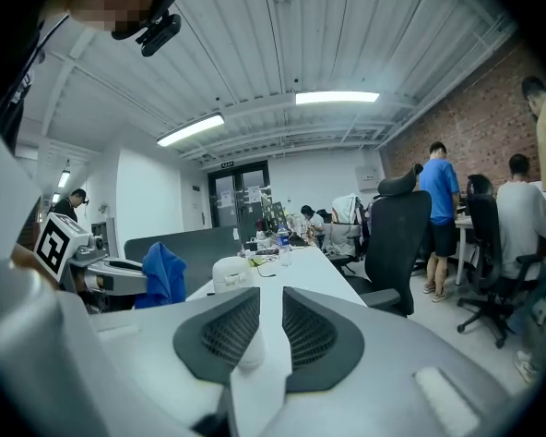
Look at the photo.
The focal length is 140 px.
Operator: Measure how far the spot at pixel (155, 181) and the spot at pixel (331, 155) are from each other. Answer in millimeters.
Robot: 3983mm
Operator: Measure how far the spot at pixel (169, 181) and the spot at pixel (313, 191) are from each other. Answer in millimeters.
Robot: 3285mm
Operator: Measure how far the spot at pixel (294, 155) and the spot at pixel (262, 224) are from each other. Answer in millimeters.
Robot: 2714mm
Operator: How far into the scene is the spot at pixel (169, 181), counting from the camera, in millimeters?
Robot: 2456mm
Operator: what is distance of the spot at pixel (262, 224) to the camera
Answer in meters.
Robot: 1.466m
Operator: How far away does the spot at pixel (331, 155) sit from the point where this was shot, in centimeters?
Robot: 329.2cm
